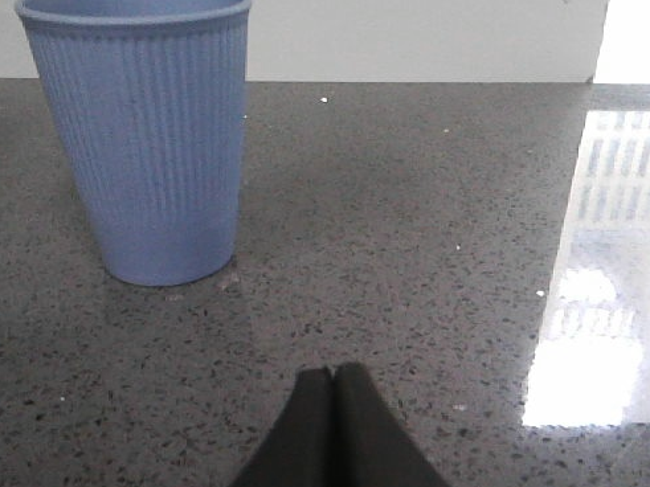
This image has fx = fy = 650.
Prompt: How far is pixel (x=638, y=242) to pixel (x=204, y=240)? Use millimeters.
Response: roughly 205 millimeters

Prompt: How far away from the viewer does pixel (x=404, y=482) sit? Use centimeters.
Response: roughly 7.4 centimeters

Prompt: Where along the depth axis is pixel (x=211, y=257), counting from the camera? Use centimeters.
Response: roughly 26.8 centimeters

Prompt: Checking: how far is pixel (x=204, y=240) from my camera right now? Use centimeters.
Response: roughly 25.8 centimeters

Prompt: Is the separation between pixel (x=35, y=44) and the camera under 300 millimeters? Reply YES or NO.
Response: YES

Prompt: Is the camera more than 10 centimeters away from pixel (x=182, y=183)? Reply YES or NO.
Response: YES

